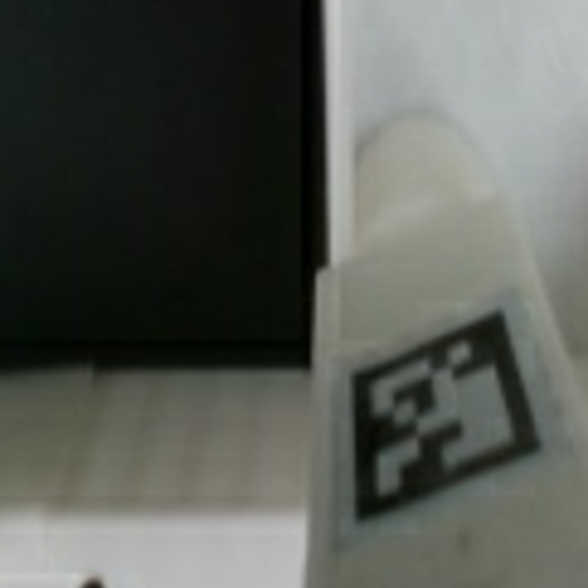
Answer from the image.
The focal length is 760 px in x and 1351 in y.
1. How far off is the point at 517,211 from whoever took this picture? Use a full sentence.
In camera coordinates, the point at 517,211 has a depth of 14.6cm.
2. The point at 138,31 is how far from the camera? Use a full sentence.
The distance between the lens and the point at 138,31 is 14.4cm.
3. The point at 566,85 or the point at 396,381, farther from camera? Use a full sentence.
When the point at 566,85 and the point at 396,381 are compared by camera distance, the farther is the point at 566,85.
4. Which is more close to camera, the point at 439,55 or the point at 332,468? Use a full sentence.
Comparing the point at 439,55 with the point at 332,468, the nearer to the camera is the point at 332,468.
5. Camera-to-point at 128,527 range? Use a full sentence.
The camera sees the point at 128,527 at a depth of 13.7cm.
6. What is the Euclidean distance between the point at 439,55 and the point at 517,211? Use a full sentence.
The straight-line distance between the point at 439,55 and the point at 517,211 is 2.4cm.
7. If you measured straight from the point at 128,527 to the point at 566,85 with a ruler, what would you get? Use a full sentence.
Taking depth into account, the point at 128,527 and the point at 566,85 are 9.1cm apart.
